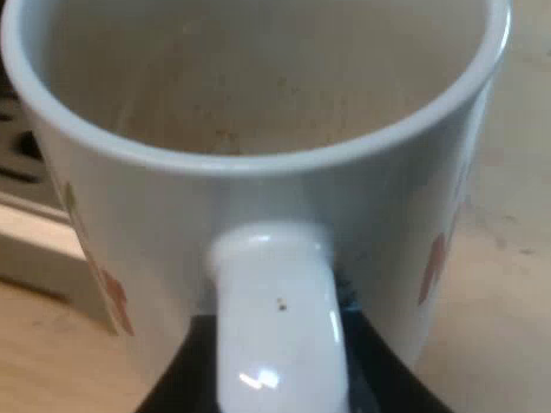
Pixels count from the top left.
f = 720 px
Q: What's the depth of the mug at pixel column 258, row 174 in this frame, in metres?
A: 0.099 m
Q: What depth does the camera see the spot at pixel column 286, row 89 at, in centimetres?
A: 17.2 cm
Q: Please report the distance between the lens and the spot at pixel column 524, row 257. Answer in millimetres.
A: 400 mm
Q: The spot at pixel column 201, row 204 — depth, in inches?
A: 4.0 in
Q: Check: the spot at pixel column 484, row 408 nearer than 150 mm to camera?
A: No
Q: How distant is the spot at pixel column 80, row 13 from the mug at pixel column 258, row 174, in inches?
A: 2.4 in
